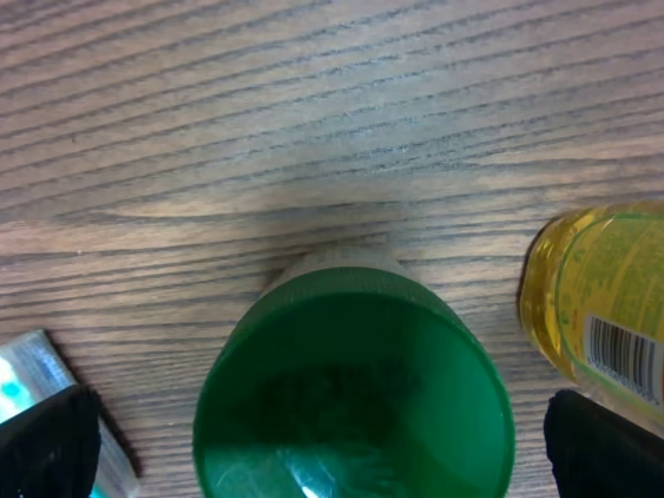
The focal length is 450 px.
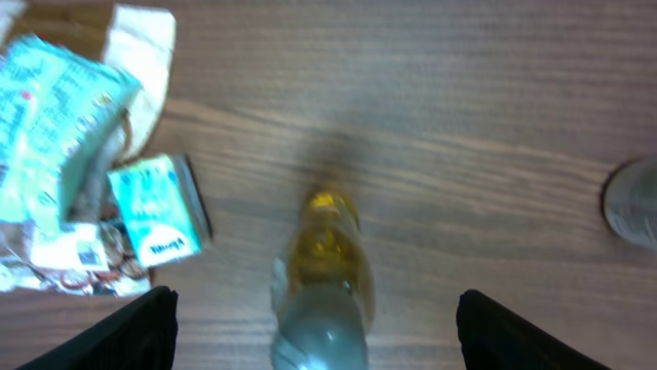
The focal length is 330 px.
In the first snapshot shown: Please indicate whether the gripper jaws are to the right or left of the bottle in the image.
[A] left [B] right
A

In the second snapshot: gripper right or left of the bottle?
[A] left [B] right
A

